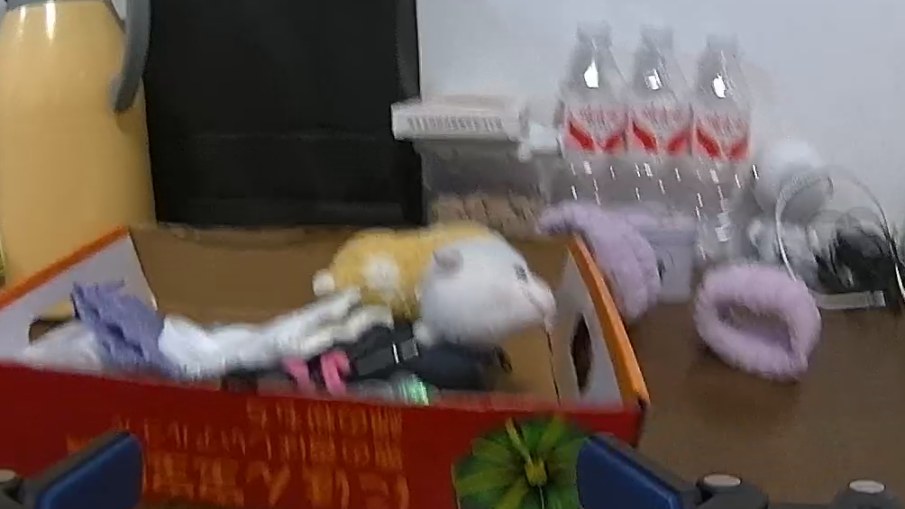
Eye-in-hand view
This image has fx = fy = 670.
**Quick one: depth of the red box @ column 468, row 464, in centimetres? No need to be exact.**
approx. 24cm

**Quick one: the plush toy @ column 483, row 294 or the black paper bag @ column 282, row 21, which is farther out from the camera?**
the black paper bag

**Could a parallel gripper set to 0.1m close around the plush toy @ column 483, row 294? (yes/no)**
yes

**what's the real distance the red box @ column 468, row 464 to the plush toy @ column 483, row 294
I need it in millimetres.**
approx. 84mm

